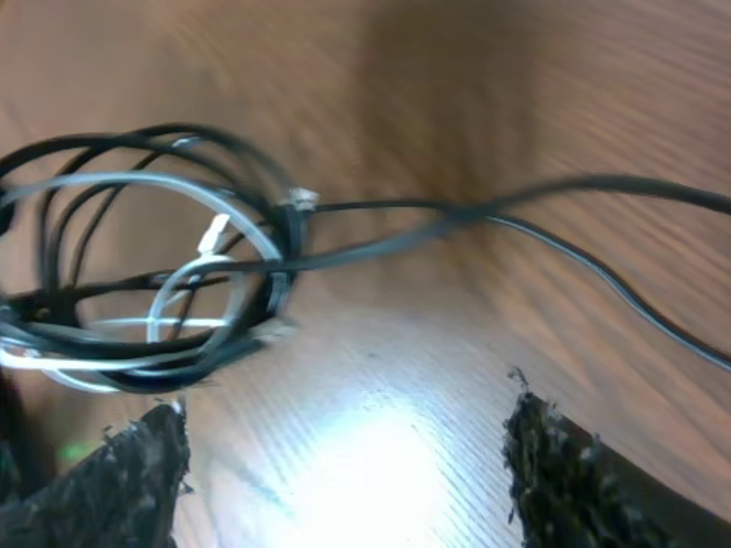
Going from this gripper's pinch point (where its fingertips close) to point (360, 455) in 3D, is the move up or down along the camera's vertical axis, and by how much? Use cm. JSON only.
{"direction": "down", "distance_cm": 7.9}

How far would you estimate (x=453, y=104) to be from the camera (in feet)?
1.057

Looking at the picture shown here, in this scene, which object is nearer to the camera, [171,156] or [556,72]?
[556,72]

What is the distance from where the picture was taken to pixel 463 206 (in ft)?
1.008

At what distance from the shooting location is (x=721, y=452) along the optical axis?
0.233 meters

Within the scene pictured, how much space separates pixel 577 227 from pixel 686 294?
0.197 feet

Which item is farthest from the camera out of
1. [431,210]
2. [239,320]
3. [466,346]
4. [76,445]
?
[76,445]

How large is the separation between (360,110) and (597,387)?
0.764ft

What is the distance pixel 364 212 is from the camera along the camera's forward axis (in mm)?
337

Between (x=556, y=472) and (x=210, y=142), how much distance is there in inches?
15.86

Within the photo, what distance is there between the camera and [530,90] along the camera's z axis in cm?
30.1

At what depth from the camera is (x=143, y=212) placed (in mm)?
441

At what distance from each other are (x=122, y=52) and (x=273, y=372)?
15.26 inches

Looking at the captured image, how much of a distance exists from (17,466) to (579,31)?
0.561 meters

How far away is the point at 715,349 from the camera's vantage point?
0.791 feet

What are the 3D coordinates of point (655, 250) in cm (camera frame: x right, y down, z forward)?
(14.6, -1.2, 25.9)

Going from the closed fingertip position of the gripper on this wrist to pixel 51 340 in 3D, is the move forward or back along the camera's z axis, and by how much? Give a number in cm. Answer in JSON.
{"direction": "forward", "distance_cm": 7.8}

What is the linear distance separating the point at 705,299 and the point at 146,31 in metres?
0.524

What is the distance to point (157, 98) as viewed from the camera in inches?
18.10

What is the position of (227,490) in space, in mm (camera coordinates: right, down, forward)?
(-99, 155, 348)

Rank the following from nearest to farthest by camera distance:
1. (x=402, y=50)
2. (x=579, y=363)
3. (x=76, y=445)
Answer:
(x=579, y=363)
(x=402, y=50)
(x=76, y=445)

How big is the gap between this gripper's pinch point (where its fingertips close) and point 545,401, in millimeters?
204

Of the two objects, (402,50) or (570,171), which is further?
(402,50)

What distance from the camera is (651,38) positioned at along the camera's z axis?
27.7 cm

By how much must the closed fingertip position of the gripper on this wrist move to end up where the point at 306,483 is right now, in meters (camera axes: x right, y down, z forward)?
(-0.032, 0.103, 0.227)

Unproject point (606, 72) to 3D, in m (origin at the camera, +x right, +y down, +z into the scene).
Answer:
(0.135, -0.113, 0.284)

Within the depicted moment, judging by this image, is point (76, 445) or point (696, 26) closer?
point (696, 26)
